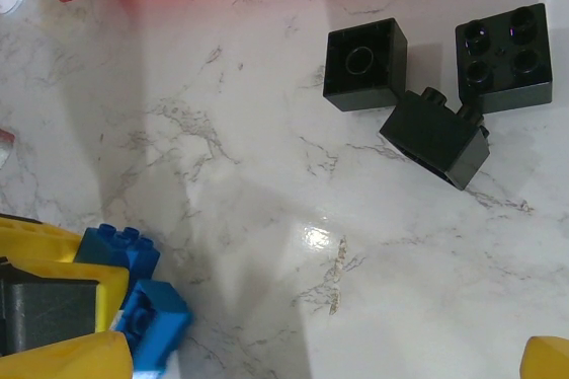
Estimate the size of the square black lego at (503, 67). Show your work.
Real span ≈ 3.5 cm
Edges: (498, 14), (508, 108)
Span in pixels = sqrt((508 - 498)^2 + (108 - 14)^2) = 95 px
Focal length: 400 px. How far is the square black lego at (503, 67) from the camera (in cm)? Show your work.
Distance = focal length * real span / span in pixels = 400 * 3.5 / 95 = 14.7 cm
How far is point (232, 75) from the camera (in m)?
0.241
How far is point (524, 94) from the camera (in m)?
0.146
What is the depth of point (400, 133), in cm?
14.7
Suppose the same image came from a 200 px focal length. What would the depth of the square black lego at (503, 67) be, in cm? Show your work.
Distance = focal length * real span / span in pixels = 200 * 3.5 / 95 = 7.4 cm
